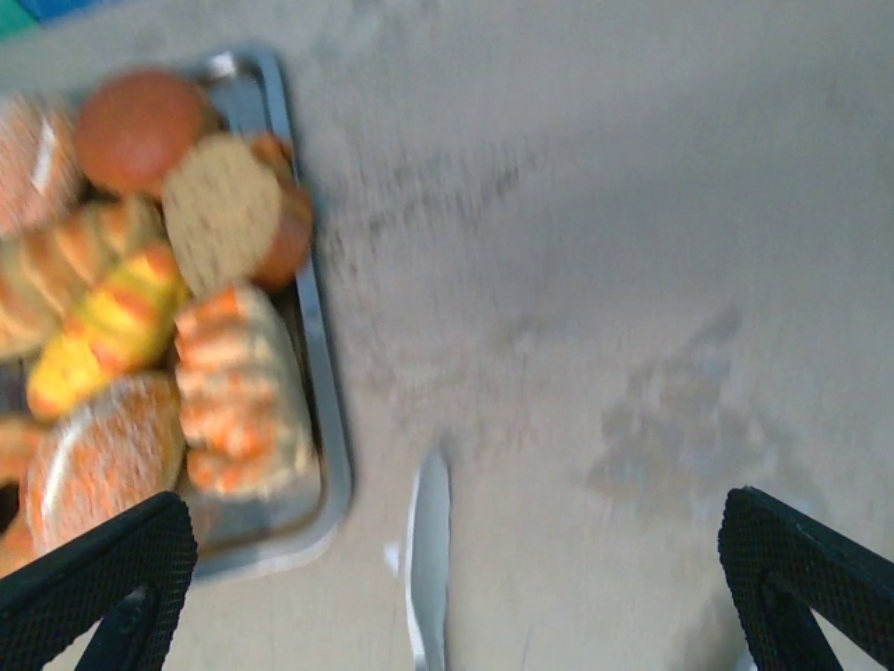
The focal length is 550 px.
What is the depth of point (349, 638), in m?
0.270
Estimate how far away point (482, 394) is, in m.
0.290
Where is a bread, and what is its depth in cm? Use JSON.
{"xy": [152, 308], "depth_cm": 31.8}
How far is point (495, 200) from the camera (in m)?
0.321
